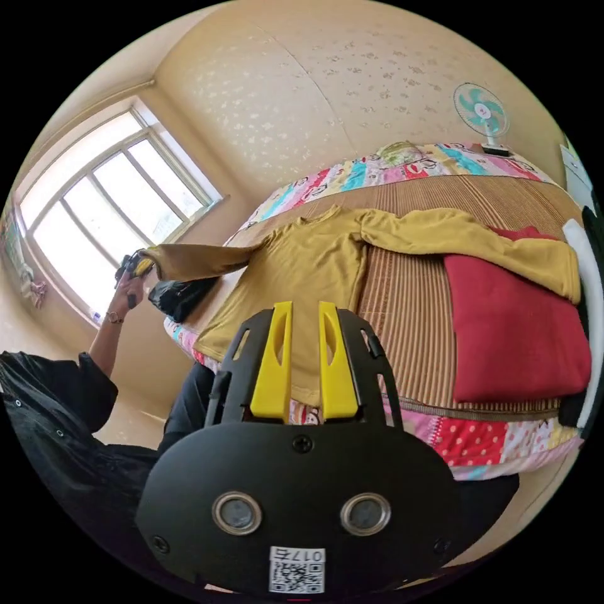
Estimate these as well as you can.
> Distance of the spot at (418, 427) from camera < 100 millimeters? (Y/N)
N.
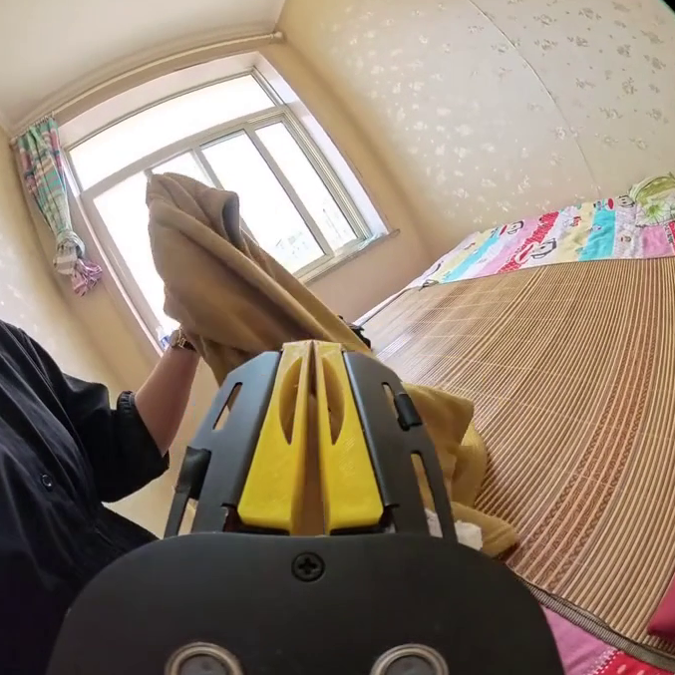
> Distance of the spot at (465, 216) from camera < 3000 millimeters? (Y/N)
Y.
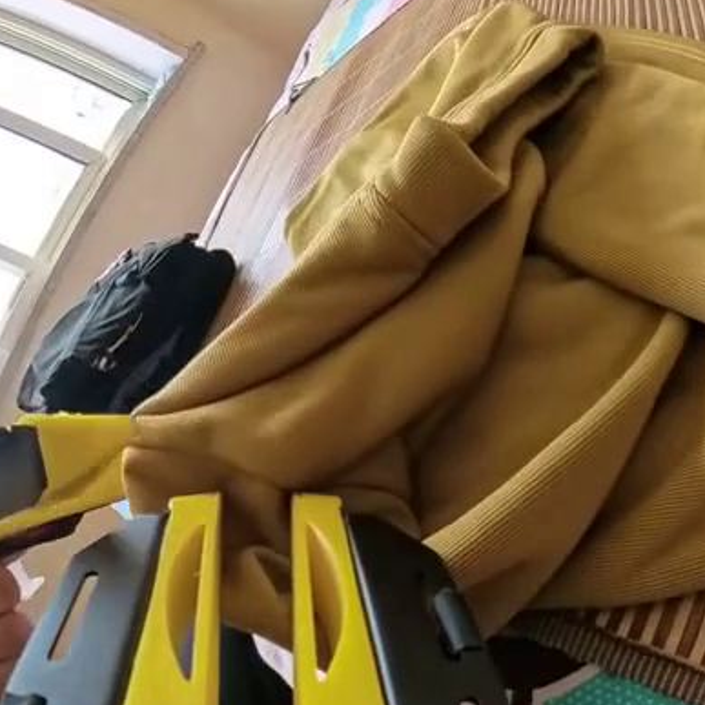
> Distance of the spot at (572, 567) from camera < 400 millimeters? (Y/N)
Y.
